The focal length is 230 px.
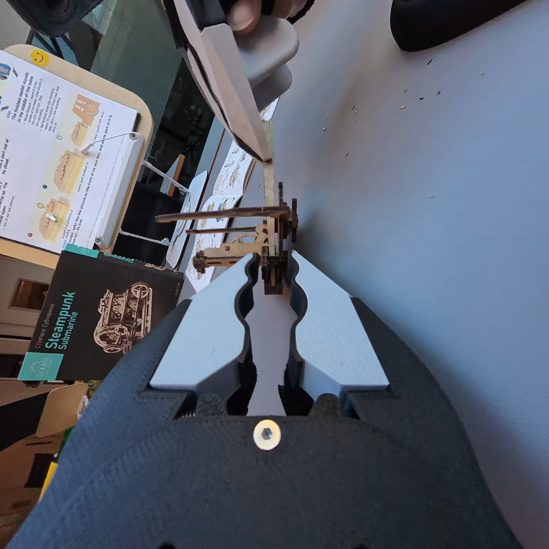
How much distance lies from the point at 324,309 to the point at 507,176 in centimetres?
8.4

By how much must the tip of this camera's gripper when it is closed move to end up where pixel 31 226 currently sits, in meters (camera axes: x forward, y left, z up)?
(0.243, 0.417, 0.068)

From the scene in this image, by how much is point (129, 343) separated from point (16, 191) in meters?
0.32

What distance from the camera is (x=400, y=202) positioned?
0.12 m

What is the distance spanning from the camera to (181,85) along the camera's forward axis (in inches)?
153.72

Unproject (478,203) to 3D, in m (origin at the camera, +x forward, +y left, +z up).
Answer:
(0.091, -0.081, 0.028)

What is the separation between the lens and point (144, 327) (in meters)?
0.39

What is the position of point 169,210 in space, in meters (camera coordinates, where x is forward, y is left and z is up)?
(1.330, 0.607, 0.367)

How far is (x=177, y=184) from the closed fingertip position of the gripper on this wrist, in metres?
0.49

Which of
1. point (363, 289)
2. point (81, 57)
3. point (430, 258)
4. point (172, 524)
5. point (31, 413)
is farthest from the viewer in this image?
point (81, 57)

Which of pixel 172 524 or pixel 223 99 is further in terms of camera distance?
pixel 223 99

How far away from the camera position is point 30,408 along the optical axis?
1494mm

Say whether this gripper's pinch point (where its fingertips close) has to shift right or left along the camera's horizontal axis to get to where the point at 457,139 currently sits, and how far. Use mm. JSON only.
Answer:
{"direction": "right", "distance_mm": 83}

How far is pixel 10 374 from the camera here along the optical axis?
140.60 inches

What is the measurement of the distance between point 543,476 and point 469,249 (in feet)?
0.23

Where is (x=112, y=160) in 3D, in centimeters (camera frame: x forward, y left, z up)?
(40.8, 28.7, 20.2)

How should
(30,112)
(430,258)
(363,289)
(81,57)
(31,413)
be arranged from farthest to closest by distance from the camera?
1. (81,57)
2. (31,413)
3. (30,112)
4. (363,289)
5. (430,258)

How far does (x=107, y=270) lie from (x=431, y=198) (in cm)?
41.2

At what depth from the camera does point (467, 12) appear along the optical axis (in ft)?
0.35

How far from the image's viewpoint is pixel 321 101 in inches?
8.05

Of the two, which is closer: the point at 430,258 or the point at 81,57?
the point at 430,258

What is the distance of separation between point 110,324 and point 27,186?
0.912 ft

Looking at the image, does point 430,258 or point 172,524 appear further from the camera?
point 430,258

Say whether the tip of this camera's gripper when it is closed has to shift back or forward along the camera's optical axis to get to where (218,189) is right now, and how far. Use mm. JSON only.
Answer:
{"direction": "forward", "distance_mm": 232}

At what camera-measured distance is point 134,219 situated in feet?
3.99

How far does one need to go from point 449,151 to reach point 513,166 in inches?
1.06

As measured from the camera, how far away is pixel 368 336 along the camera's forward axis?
3.06 inches
